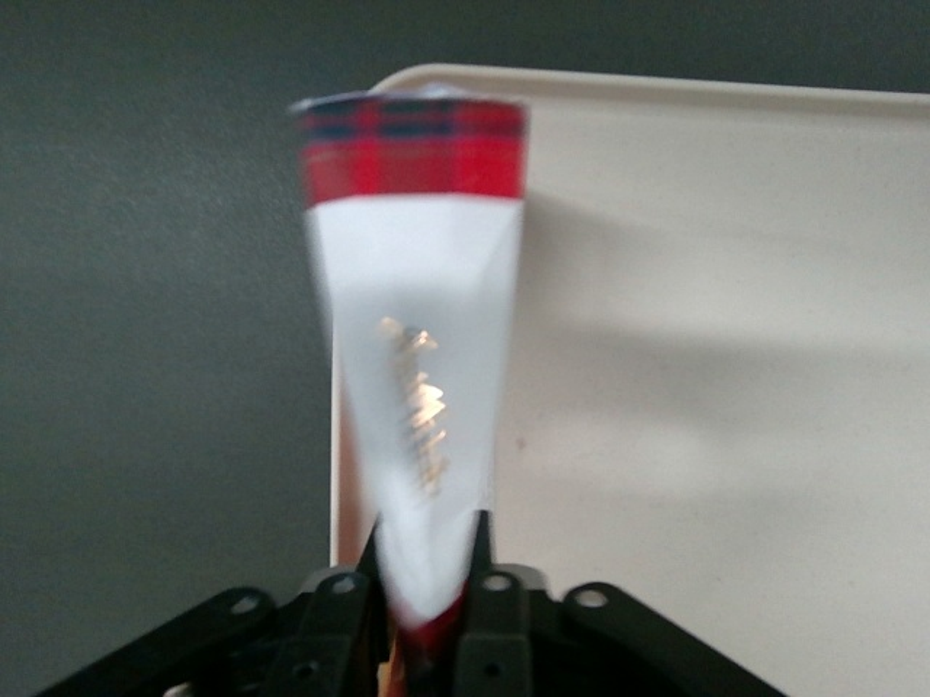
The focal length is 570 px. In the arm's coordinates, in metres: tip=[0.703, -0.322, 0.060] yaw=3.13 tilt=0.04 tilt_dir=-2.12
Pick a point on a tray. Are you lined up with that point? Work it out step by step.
Tray: pixel (715, 439)
Spot straight below the gripper: (427, 536)
Gap right in the picture: about 0.109 m
Gap up in the picture: about 0.011 m
Picture right, in the arm's axes = (cos(yaw), sin(yaw)) = (cos(3.13), sin(3.13)) = (-1.000, 0.012)
Picture up, in the arm's axes = (-sin(yaw), cos(yaw)) = (-0.012, -1.000)
Move = gap right * picture right + gap up * picture up = 0.109 * (-1.000, 0.012) + 0.011 * (-0.012, -1.000) = (-0.109, -0.010) m
Goal = tip + move = (0.703, -0.322) + (-0.109, -0.010) = (0.594, -0.332) m
Length of the move = sqrt((-0.109)^2 + (-0.010)^2) = 0.109 m
Lined up (within 0.02 m)? 0.109 >= 0.02, so no
